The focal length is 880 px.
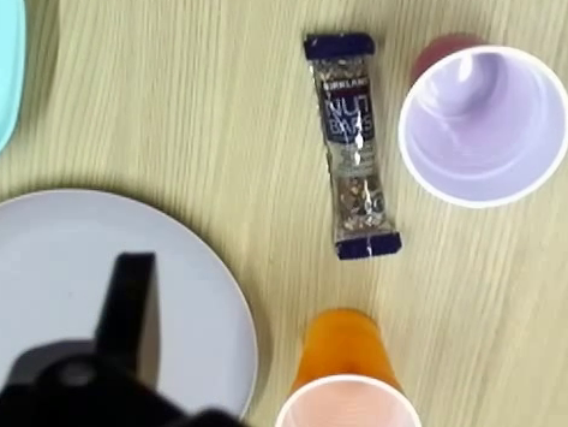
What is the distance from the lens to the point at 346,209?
0.619 metres

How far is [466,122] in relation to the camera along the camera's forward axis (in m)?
0.577

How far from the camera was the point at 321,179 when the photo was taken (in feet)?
2.059

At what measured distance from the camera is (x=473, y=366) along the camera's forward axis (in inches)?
26.55

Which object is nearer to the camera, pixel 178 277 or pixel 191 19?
pixel 191 19

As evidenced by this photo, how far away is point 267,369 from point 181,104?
0.719 ft

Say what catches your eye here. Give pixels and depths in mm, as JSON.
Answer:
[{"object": "upright orange cup", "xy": [341, 416], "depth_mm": 653}, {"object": "grey round plate", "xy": [17, 277], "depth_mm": 667}, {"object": "maroon cup", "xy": [485, 128], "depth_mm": 564}, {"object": "nut bar", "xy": [352, 146], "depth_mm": 599}]

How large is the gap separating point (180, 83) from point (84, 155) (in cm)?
9.0

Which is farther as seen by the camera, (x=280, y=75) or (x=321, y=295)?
(x=321, y=295)

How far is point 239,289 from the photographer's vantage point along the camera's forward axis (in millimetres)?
656

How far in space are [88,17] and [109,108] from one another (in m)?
0.065

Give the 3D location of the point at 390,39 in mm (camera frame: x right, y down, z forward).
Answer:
(71, -117, 592)

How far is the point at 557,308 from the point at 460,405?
10.6 cm

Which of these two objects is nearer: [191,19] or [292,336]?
[191,19]

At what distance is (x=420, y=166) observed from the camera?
1.731 ft

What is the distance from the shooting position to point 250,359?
0.678 metres

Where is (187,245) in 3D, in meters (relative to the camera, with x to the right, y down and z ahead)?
(-0.071, 0.024, 0.645)

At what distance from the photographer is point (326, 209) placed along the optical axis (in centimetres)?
63.6
